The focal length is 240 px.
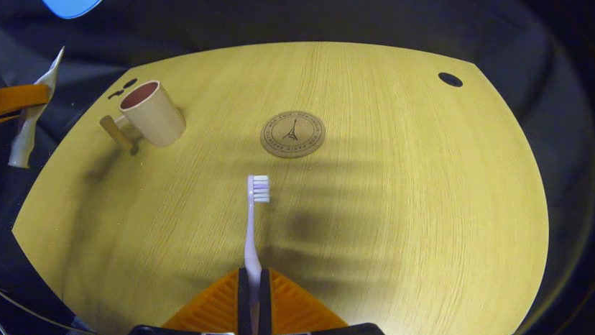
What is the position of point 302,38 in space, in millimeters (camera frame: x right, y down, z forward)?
(33, -358, 493)

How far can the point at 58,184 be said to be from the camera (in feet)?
1.047

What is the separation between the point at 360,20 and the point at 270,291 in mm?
559

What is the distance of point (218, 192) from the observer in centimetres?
28.2

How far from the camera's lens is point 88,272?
0.205 m

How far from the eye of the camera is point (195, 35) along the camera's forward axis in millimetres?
490

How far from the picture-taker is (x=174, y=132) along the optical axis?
1.124 ft

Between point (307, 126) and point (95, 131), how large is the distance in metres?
0.525

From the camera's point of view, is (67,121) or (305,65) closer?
(305,65)

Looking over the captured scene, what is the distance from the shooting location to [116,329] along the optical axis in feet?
0.514

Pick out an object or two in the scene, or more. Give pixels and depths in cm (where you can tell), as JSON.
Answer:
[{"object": "coaster", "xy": [292, 134], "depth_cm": 33.0}, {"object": "toothbrush", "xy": [251, 251], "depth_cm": 14.5}, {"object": "cup", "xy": [151, 113], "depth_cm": 29.0}, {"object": "toothpaste tube", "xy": [28, 124]}]

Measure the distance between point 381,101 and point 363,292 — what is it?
31.4 cm

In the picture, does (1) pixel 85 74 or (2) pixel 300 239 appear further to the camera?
(1) pixel 85 74

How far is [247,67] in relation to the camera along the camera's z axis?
481 mm

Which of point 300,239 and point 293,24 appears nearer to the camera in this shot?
point 300,239

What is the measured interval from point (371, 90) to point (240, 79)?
266 millimetres

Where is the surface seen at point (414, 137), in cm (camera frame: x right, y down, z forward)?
(17.2, -4.8, 30.3)

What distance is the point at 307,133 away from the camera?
0.328 m
